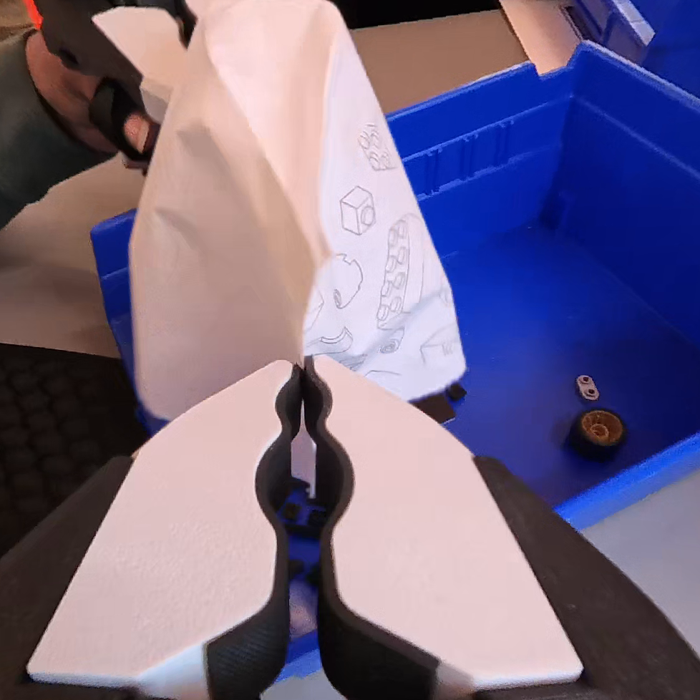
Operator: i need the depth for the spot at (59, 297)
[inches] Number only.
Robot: 15.2
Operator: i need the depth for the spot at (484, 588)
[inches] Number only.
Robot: 2.9
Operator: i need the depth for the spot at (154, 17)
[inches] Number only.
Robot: 9.2
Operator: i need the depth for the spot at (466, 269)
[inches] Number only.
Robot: 14.9
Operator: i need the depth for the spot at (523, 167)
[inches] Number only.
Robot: 14.4
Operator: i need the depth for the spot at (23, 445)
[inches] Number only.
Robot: 11.5
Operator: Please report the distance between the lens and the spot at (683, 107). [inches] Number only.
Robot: 11.7
